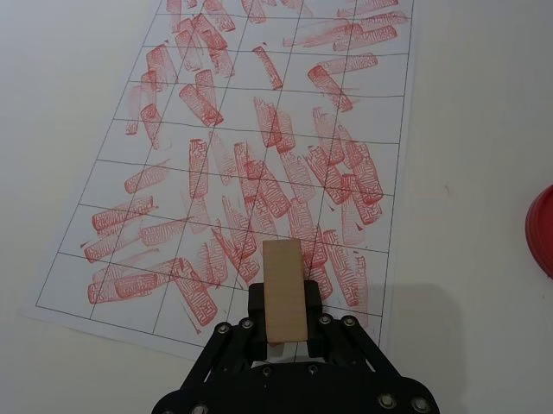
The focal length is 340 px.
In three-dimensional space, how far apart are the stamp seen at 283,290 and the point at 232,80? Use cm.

It comes to 15.2 cm.

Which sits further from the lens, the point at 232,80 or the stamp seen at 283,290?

The point at 232,80 is farther.

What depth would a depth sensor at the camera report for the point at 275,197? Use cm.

Its depth is about 20.2 cm.

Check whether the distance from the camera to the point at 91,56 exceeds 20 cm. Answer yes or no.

Yes

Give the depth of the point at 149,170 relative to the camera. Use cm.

I'd estimate 22.2 cm.

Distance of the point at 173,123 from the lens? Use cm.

23.0 cm.

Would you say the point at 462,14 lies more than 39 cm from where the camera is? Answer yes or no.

No

